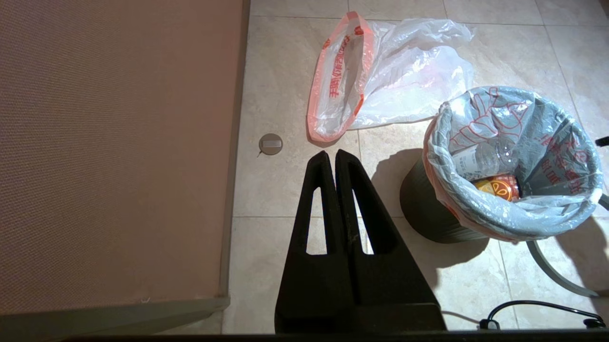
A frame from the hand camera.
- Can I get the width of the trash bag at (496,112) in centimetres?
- ~26.1 centimeters
